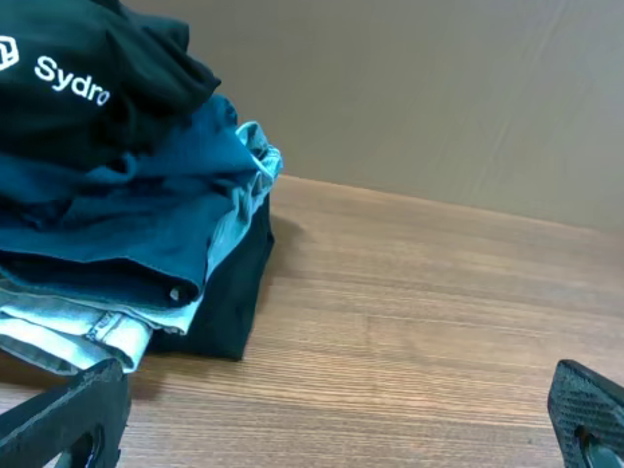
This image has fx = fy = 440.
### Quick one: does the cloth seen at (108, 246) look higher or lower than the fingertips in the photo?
The cloth seen at (108, 246) is higher in the photo.

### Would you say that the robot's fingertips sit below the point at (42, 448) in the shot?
No.

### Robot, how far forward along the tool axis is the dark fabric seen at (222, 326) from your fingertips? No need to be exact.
For the fingertips to be even with the dark fabric seen at (222, 326), the arm must advance 18 cm.

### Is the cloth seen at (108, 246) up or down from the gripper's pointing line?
For pointing at the cloth seen at (108, 246), the required vertical shift in the end effector's frame is down.

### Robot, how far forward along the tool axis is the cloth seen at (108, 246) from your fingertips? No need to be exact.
For the fingertips to be even with the cloth seen at (108, 246), the arm must advance 15 cm.

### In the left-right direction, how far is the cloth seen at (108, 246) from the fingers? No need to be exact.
In the left-right direction, the cloth seen at (108, 246) is displaced from the claw by 14 cm left.

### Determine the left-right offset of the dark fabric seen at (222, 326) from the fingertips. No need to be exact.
The left/right gap between the gripper fingers and the dark fabric seen at (222, 326) measures 9 cm left.

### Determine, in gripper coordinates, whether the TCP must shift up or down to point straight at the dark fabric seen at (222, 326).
To aim directly at the dark fabric seen at (222, 326), the end effector must shift, in its own frame, down.

